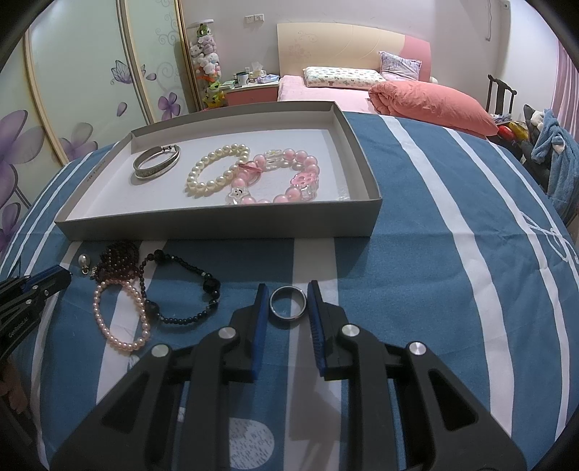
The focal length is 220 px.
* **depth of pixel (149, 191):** 206mm
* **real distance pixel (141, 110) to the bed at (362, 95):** 1550mm
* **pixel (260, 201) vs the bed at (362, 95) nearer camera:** pixel (260, 201)
